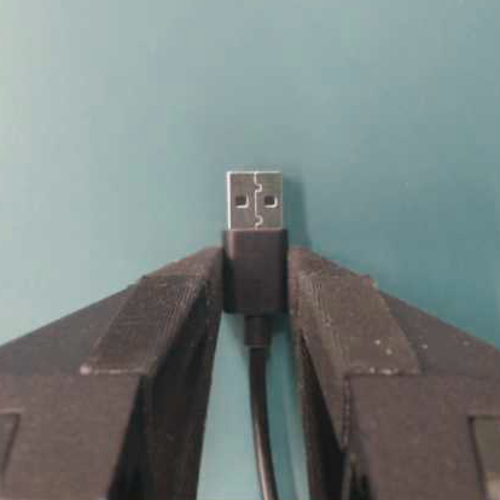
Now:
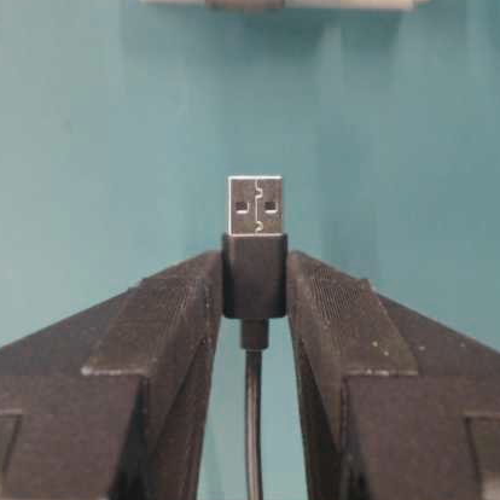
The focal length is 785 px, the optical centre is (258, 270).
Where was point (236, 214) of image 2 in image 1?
moved
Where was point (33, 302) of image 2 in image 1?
[4, 151]
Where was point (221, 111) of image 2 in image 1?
out of view
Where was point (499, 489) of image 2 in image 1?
on the gripper
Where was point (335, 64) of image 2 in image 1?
out of view
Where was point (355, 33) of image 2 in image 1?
out of view
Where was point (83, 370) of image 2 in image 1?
on the gripper
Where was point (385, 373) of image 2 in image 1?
on the gripper
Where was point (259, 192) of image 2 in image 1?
moved
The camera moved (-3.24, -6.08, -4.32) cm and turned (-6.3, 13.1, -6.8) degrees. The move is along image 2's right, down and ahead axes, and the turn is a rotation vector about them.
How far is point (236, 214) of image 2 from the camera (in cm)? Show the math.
Match in image 1: it moved, so can't triangulate
Estimated depth ~ 16.3 cm
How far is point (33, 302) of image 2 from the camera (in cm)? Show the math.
Match in image 1: (4, 151)
Lens distortion: small
With the camera's turn undone = (4, 151) rotated by (6.3, -13.1, 6.8) degrees = (-200, -3)
Shift in y = -3 - 302 = -305 px
Pixels from centre = -3 - 270 = -273 px
Depth = (focal length * move down - pixels from centre * move ahead) / shift = (785 * (-6.08) - (-273) * (-4.32)) / (-305) = (-4772.8 - 1179.36) / (-305) = -5952.16 / (-305) = 19.5 cm
